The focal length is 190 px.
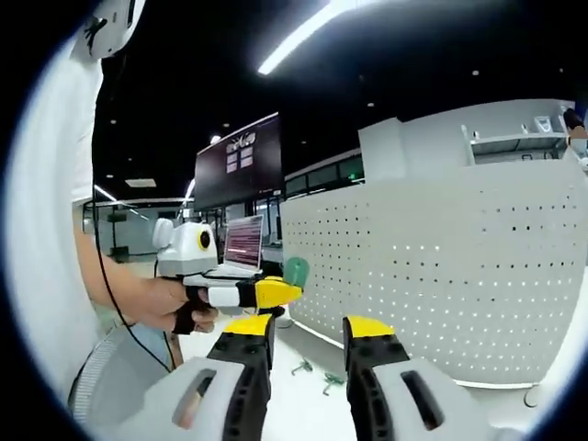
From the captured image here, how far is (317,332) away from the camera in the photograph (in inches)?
18.51

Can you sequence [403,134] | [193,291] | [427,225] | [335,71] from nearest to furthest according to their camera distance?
[193,291], [427,225], [335,71], [403,134]

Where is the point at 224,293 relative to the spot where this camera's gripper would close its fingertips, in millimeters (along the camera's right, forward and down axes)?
(-92, 48, 12)

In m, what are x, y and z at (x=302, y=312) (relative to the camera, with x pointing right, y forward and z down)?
(-0.006, 0.516, 0.247)

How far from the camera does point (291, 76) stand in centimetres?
181.3

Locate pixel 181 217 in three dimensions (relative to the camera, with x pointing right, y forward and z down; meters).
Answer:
(-3.525, 4.761, -0.257)

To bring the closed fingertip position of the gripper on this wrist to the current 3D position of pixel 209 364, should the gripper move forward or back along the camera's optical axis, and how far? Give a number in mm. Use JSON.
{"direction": "back", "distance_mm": 72}

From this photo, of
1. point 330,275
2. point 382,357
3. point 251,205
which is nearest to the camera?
point 382,357

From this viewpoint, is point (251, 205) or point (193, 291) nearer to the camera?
point (193, 291)

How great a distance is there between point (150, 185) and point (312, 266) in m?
5.696

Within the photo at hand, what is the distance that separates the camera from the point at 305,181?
478.8 cm

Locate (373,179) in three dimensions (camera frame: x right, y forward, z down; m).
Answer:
(1.044, 2.772, -0.709)

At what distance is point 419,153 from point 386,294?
2.781 m

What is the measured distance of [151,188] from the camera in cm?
431.5

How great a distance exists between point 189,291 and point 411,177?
344 millimetres

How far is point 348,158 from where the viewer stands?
12.207ft

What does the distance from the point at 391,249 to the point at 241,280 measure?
244mm

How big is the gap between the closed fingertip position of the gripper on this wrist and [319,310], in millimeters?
370

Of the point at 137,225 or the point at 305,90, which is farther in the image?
the point at 137,225

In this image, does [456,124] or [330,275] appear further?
[456,124]

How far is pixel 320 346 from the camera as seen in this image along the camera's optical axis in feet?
1.362

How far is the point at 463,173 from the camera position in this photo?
201 mm

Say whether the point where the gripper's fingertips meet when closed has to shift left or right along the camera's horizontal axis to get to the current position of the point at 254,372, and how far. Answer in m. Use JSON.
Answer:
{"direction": "left", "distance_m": 0.030}

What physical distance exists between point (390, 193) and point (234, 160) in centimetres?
71.9

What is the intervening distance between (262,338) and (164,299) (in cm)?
17.2

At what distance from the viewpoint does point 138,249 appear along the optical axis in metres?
4.063

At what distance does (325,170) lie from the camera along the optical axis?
166.93 inches
